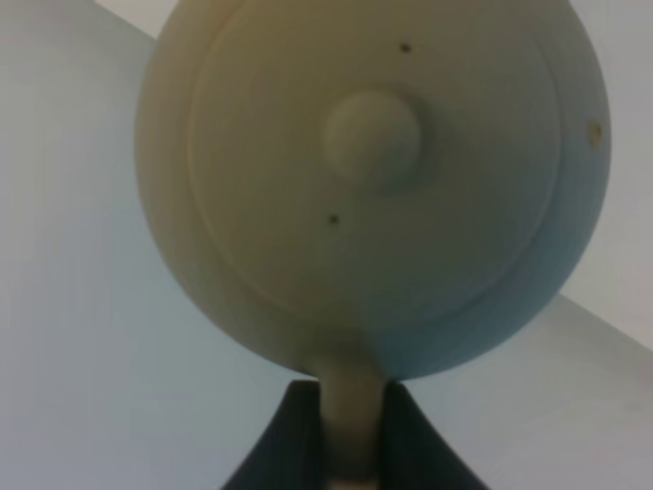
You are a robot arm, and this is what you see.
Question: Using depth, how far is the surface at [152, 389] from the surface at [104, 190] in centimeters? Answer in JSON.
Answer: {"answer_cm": 12.9}

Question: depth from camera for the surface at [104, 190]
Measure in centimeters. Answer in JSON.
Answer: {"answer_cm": 37.3}

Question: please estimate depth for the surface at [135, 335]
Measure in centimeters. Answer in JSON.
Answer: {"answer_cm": 38.8}

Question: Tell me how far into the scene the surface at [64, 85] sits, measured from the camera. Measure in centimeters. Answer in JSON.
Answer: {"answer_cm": 36.9}

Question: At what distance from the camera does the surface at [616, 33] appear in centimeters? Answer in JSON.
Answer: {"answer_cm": 22.0}

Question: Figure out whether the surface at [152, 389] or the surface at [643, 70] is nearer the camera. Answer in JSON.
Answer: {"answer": "surface at [643, 70]"}

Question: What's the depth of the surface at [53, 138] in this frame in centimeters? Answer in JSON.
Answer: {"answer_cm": 36.5}

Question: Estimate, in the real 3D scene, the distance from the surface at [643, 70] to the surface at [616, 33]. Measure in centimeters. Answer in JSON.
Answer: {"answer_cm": 2.1}

